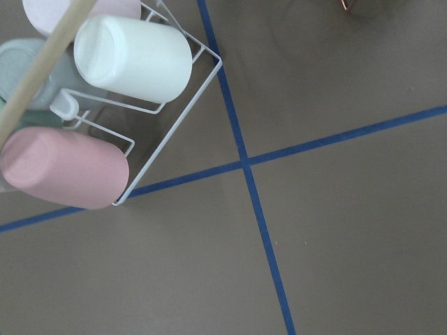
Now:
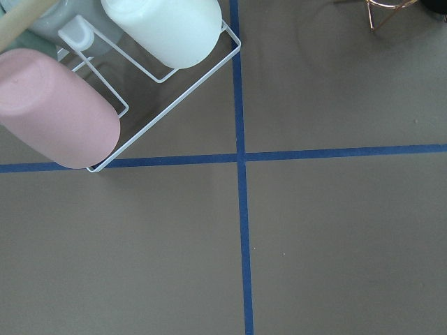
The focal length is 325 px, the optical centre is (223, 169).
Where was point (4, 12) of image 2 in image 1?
[4, 103]
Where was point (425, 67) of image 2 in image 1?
[410, 32]
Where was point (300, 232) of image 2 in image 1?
[317, 222]
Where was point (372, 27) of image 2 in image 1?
[346, 8]
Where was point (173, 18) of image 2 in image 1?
[141, 67]
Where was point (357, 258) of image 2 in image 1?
[379, 236]
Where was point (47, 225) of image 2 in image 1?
[92, 258]
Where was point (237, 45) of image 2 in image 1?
[218, 60]
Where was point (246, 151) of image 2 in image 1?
[249, 155]
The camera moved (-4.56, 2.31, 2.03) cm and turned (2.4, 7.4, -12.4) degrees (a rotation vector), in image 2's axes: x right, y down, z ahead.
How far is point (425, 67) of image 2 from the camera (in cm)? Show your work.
Match in image 1: (410, 32)
Lens distortion: small
Corrected for the turn = (410, 32) rotated by (-2.4, -7.4, 12.4) degrees = (377, 91)
Disparity in x = 377 - 425 = -48 px
Pixels from centre = 377 - 223 = 154 px
Depth = (focal length * move right - pixels from centre * move ahead) / disparity = (325 * (-4.56) - 154 * 2.03) / (-48) = (-1482 - 312.62) / (-48) = -1794.62 / (-48) = 37.4 cm
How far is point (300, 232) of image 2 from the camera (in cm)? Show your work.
Match in image 1: (317, 222)
Lens distortion: small
Corrected for the turn = (317, 222) rotated by (-2.4, -7.4, 12.4) degrees = (259, 249)
Disparity in x = 259 - 300 = -41 px
Pixels from centre = 259 - 223 = 36 px
Depth = (focal length * move right - pixels from centre * move ahead) / disparity = (325 * (-4.56) - 36 * 2.03) / (-41) = (-1482 - 73.08) / (-41) = -1555.08 / (-41) = 37.9 cm
